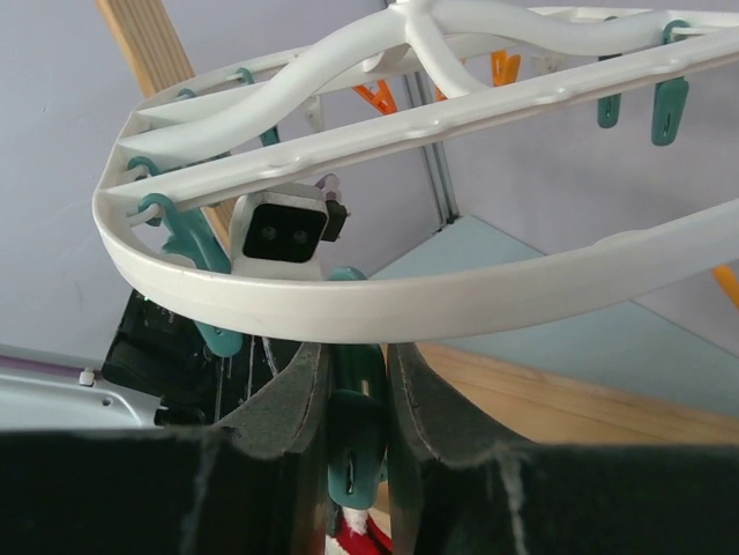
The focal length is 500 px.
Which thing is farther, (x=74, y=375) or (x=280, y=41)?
(x=280, y=41)

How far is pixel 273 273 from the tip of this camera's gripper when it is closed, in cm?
14.4

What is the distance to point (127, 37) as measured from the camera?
379 mm

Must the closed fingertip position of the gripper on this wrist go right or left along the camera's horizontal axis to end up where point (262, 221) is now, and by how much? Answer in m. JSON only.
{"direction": "left", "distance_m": 0.055}

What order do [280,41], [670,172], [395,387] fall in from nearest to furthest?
[395,387]
[670,172]
[280,41]

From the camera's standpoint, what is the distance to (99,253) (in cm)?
70.8

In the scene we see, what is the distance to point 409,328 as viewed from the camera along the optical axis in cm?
11.5

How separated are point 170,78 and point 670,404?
56.9cm

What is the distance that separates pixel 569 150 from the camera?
0.626 m

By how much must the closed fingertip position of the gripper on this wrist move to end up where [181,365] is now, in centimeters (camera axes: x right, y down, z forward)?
(-12.4, 4.3, 18.5)

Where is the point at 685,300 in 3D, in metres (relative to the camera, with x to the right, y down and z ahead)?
(0.381, 0.027, 0.599)

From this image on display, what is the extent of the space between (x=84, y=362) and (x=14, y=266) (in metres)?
0.410

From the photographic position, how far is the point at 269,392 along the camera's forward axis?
9.3cm

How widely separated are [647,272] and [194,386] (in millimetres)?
303

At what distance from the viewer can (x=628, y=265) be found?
4.46 inches

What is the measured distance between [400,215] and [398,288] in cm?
85.0

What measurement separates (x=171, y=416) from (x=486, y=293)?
0.299 metres

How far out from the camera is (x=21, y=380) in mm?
327

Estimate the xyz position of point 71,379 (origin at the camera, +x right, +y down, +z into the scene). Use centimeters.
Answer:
(-20.7, 7.1, 34.1)

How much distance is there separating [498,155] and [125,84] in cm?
53.0

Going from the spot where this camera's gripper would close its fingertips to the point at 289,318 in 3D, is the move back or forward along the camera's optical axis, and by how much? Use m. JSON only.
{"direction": "back", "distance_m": 0.028}

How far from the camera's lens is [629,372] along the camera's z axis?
1.988ft

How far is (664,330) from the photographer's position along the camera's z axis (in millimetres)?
634

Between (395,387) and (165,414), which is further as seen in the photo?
(165,414)

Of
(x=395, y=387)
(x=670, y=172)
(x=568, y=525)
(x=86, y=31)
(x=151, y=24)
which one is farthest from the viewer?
(x=86, y=31)

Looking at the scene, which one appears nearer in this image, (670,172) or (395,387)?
(395,387)

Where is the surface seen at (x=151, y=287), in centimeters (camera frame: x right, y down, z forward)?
(-6.3, 0.3, 14.4)
